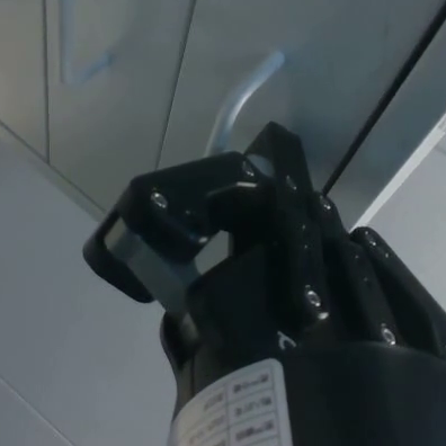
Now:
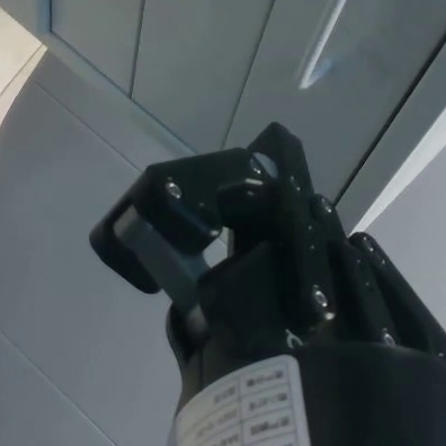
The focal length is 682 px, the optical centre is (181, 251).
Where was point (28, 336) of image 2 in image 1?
out of view
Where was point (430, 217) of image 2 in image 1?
[409, 229]
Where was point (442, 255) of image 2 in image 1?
[421, 268]
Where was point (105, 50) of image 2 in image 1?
[17, 116]
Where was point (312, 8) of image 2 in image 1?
[212, 112]
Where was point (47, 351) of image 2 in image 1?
[19, 368]
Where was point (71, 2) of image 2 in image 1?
out of view
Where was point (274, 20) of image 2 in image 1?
[175, 117]
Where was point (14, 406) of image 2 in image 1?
out of view
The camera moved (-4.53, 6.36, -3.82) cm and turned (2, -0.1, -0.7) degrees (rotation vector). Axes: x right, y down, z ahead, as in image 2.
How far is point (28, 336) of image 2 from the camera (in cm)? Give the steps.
Match in image 1: out of view, so can't triangulate
Estimated depth ~ 125.3 cm
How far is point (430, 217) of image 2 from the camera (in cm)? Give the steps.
Match in image 1: (409, 229)
Lens distortion: small
Corrected for the turn = (409, 229) rotated by (-2, 0.1, 0.7) degrees = (410, 256)
Disparity in y = 256 - 217 = 39 px
Pixels from centre = 256 - 251 = 5 px
Depth = (focal length * move down - pixels from centre * move ahead) / disparity = (682 * 6.36 - 5 * (-3.82)) / 39 = (4337.52 - (-19.1)) / 39 = 4356.62 / 39 = 111.7 cm
